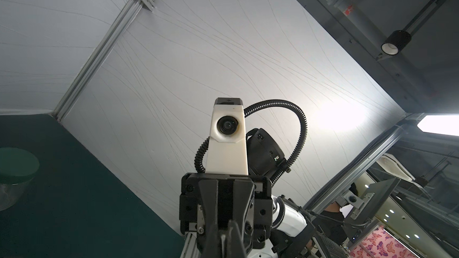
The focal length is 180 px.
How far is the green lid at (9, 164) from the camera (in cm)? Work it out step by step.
Physical size: about 7.8 cm
Endpoints: (9, 147), (9, 183)
Size in pixels = 183 - 147 = 36 px
Depth = focal length * physical size / size in pixels = 180 * 7.8 / 36 = 39.0 cm
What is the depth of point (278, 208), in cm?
41.9
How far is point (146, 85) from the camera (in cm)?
73.2
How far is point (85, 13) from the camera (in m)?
0.576
